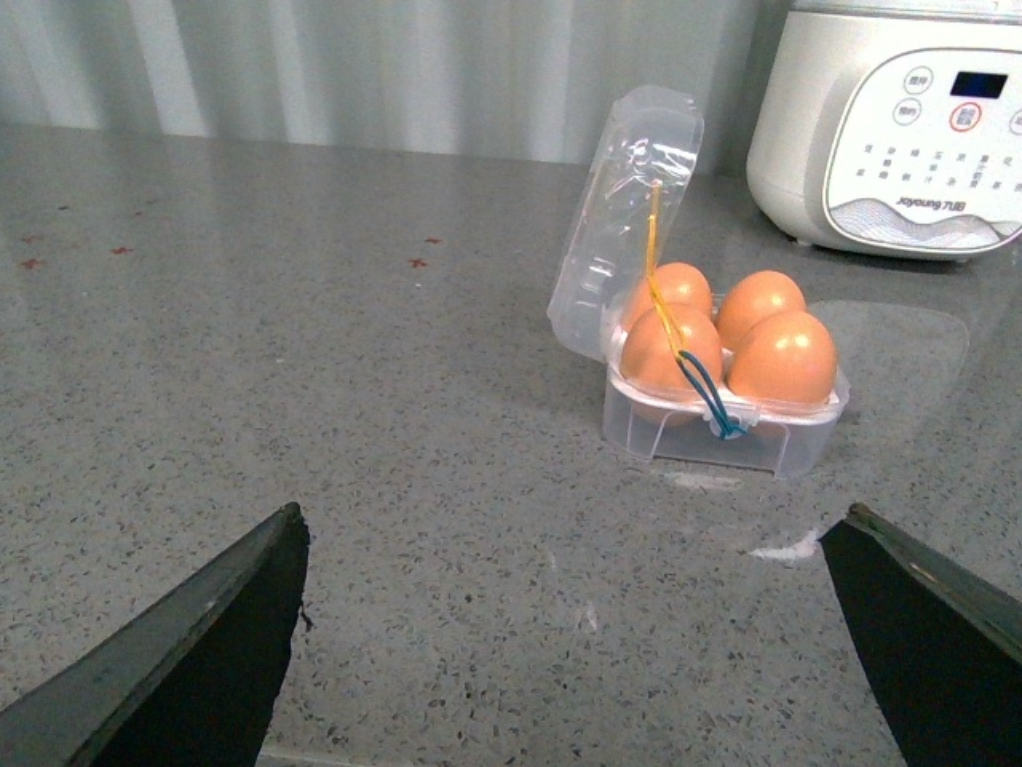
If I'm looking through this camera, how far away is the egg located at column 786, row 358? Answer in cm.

About 25.1 centimeters

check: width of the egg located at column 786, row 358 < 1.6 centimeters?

No

